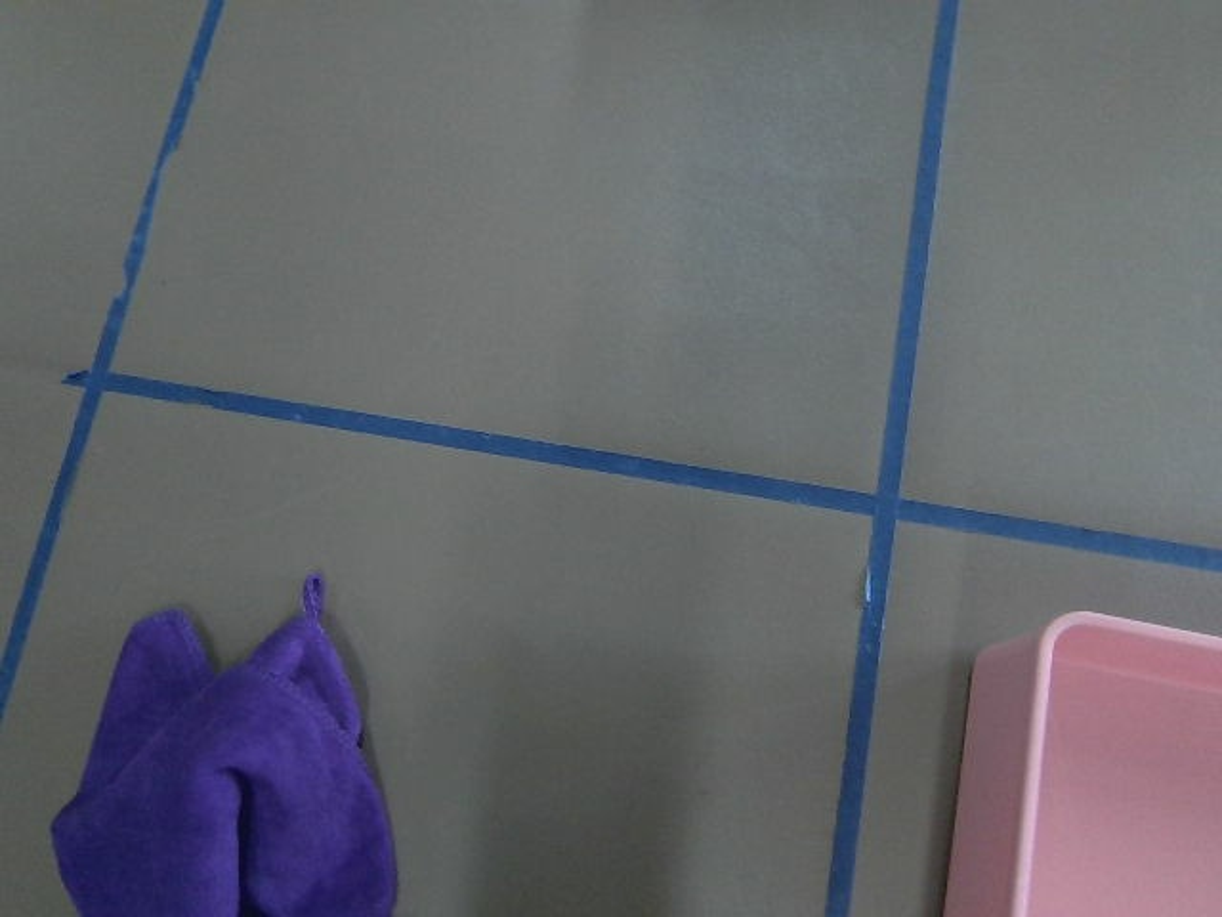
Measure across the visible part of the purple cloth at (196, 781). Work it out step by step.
True span ≈ 14.1 cm
Opposite edges: (59, 814), (358, 744)
Apparent span = √((358 − 59)² + (814 − 744)²) = 307 px
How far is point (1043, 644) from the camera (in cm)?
29.7
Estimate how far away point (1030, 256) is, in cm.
42.9
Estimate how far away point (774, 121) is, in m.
0.455
